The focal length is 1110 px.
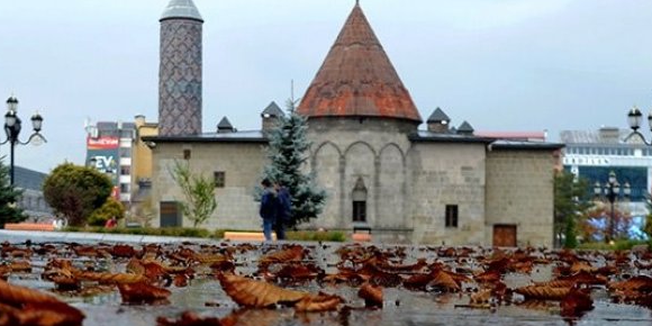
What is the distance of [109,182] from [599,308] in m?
75.5

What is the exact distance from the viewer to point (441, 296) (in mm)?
3979

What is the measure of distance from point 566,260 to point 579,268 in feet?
8.04

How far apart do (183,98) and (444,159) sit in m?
22.8

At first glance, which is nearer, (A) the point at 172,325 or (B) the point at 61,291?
(A) the point at 172,325

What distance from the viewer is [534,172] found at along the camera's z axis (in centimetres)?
5862

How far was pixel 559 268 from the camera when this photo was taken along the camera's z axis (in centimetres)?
695

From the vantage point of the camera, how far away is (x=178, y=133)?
72.9 metres

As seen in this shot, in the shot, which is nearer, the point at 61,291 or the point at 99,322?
the point at 99,322

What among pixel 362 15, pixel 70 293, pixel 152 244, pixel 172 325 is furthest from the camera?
pixel 362 15

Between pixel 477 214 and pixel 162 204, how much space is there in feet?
53.2

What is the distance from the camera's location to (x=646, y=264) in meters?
8.26

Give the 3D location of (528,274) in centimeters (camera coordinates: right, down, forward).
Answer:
(109, 60, 597)

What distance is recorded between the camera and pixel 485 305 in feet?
11.3

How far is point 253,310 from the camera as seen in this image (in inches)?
119

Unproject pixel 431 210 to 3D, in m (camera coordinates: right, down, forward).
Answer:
(5.29, 2.41, 55.94)

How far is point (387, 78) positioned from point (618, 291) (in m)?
52.1

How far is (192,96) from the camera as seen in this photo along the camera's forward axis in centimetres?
7281

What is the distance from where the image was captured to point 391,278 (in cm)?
508

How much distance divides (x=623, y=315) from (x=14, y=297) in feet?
5.51

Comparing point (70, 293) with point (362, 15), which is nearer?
point (70, 293)

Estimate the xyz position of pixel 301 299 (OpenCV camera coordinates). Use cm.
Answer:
(-7, 39, 317)

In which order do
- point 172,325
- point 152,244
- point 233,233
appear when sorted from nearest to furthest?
point 172,325 → point 152,244 → point 233,233
